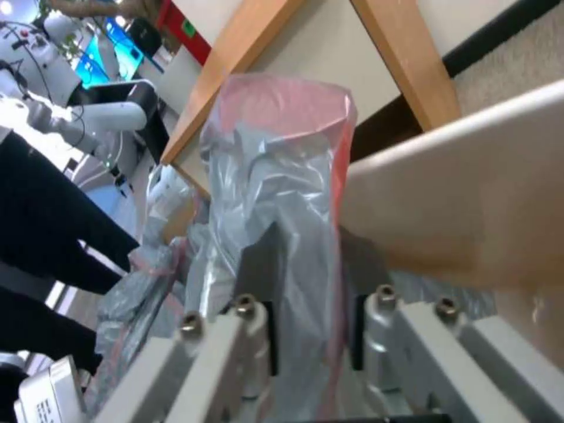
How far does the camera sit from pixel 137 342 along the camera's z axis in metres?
0.898

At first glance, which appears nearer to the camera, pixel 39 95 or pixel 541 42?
pixel 541 42

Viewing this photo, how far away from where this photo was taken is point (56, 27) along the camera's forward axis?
5.416ft

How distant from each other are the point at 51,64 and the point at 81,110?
0.821 ft

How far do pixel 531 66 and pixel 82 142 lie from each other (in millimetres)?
1926

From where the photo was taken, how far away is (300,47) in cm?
36.8

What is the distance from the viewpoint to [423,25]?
0.621m

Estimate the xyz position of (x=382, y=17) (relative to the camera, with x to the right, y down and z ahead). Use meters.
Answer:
(0.125, -0.184, 0.358)

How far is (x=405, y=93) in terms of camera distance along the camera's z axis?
38.3 cm

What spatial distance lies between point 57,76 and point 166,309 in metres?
1.538

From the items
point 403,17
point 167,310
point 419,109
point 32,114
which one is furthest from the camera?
point 32,114

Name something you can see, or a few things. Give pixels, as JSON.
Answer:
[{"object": "bag", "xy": [277, 170]}]

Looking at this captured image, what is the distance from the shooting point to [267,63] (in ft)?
1.254

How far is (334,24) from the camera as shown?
343 mm

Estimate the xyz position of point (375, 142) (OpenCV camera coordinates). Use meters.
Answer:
(0.231, -0.131, 0.716)

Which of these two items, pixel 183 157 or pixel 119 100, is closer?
pixel 183 157

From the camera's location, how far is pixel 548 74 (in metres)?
0.564

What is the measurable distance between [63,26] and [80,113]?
1.321ft
